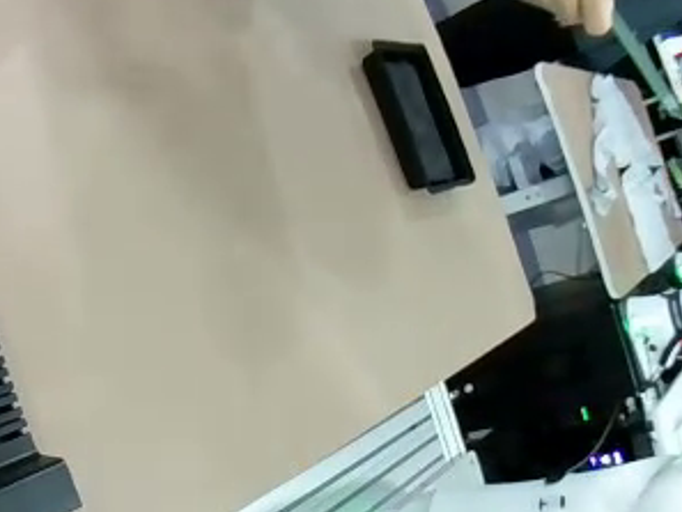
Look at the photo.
How much further from the lens than point (88,432) is point (196,5)?
Options: 50.3 cm | 23.4 cm
23.4 cm
Estimate how far from the lens point (407,352) is.
Options: 48.8 cm | 85.4 cm
85.4 cm
What's the distance to point (435,191) from the camera position?
Options: 96.6 cm | 17.0 cm | 30.3 cm | 54.1 cm
96.6 cm
What's the depth of point (111,37) in this frame?
Options: 129.2 cm | 64.0 cm
64.0 cm
